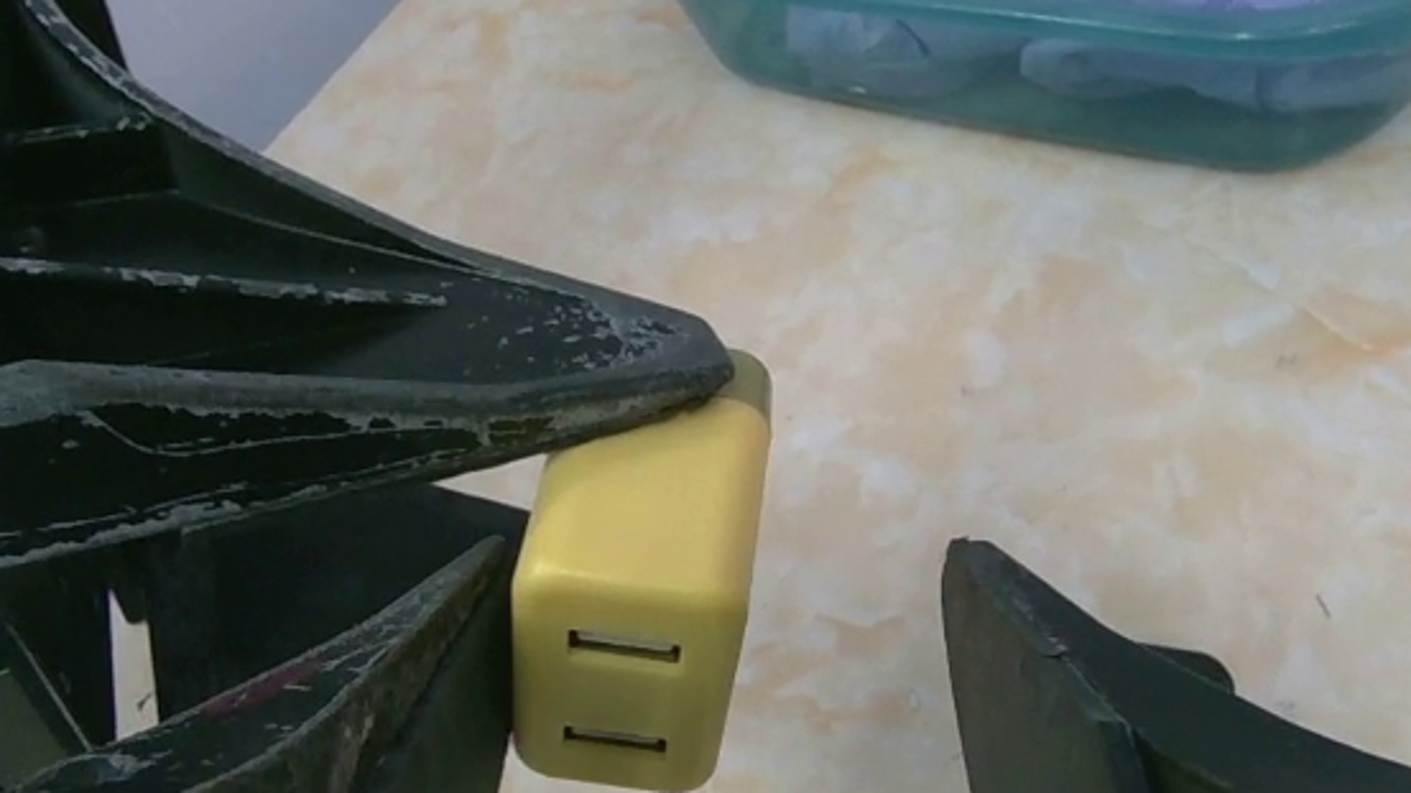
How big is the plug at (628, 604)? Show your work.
Real size ≈ 4.3 cm
Edges: (606, 785), (652, 423)
Apparent size = √((652 − 606)² + (785 − 423)²) = 365 px
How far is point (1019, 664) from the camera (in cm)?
10.9
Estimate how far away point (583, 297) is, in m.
0.138
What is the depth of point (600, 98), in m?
0.544
